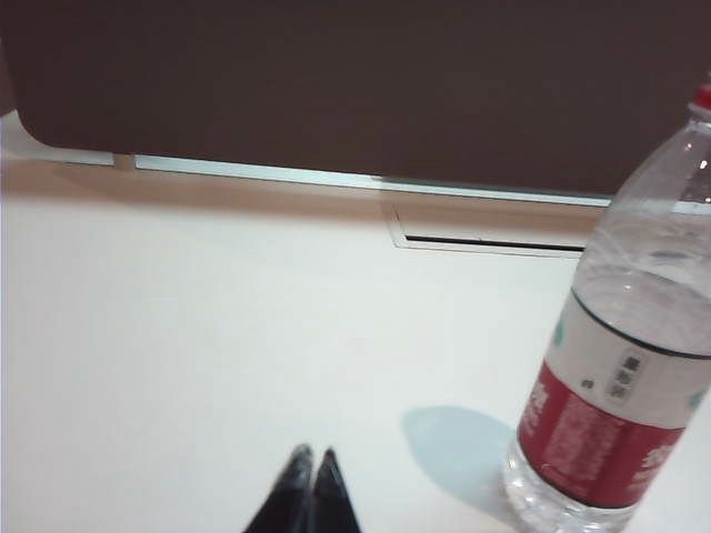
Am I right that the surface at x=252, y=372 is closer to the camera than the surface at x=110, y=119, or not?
yes
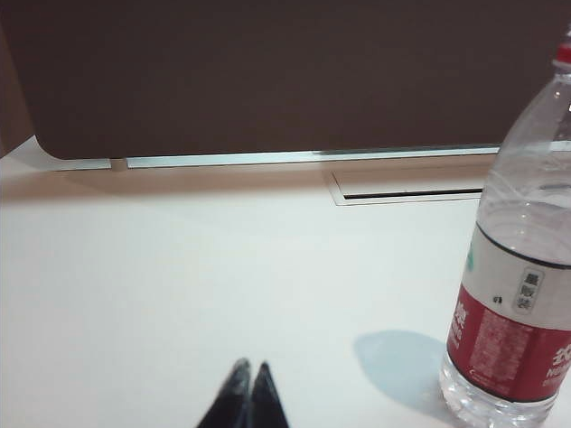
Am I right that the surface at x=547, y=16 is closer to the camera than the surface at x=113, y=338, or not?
no
